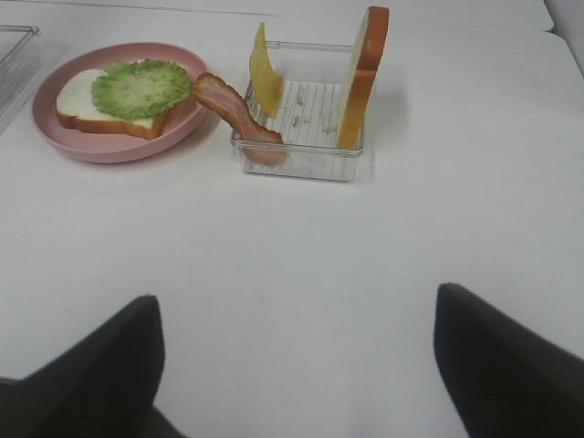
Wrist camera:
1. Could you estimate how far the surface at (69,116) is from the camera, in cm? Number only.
51.9
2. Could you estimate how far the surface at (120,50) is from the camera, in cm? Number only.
59.8
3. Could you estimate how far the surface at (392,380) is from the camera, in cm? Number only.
34.6
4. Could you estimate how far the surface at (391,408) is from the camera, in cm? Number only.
33.3
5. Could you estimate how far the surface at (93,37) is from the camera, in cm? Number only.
66.6
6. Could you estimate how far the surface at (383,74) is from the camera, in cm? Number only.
59.9
